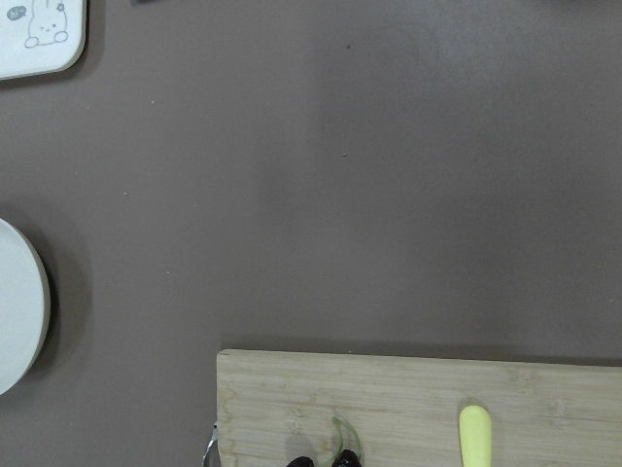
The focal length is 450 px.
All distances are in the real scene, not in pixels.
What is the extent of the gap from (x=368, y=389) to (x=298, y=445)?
76 mm

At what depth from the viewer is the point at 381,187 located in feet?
1.238

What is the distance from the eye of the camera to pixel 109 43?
0.467 metres

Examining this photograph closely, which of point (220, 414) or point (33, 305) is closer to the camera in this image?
point (220, 414)

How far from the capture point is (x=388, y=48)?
15.00 inches

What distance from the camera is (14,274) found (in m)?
0.482

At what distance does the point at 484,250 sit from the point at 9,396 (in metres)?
0.506

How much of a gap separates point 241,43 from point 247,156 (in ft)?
0.353

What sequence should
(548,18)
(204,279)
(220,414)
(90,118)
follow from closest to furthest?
(548,18), (220,414), (204,279), (90,118)

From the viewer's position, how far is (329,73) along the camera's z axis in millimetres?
395

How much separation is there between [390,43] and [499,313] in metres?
0.238

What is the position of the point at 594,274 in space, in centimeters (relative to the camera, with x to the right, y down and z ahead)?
(20.6, 3.1, 32.8)

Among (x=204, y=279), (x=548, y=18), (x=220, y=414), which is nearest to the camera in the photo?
(x=548, y=18)

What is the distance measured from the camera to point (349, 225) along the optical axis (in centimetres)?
38.4

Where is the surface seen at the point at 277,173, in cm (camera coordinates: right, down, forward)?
(-3.1, -5.3, 40.5)

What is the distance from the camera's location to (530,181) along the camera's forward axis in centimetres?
34.4

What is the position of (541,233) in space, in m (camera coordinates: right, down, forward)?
(0.174, 0.001, 0.340)

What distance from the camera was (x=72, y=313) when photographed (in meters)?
0.463

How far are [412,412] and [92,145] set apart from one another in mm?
400

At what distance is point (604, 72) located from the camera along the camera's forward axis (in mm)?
333

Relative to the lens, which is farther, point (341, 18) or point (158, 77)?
point (158, 77)

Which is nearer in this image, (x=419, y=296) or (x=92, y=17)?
(x=419, y=296)

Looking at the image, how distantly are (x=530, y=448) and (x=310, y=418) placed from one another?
0.538ft
